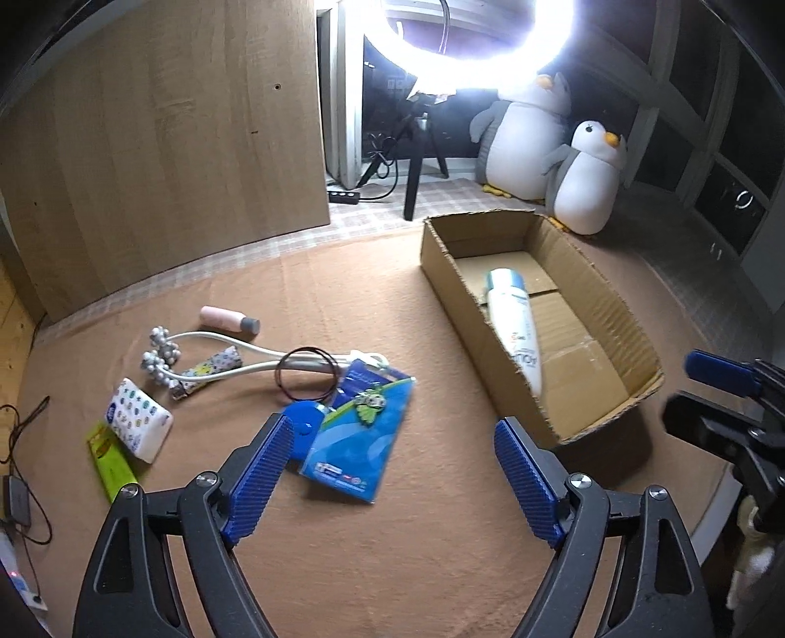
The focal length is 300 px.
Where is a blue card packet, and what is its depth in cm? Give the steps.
Position in the image: (353, 444)
Edges: (327, 414), (394, 441)
Apparent size = sqrt((394 - 327)^2 + (441 - 414)^2) = 72 px
Actual size ≈ 5.6 cm
Depth = focal length * actual size / apparent size = 300 * 5.6 / 72 = 23.3 cm
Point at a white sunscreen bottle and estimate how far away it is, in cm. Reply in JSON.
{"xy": [508, 300], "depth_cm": 28.2}
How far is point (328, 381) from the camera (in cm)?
26.2
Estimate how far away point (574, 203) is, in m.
0.392
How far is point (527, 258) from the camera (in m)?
0.373
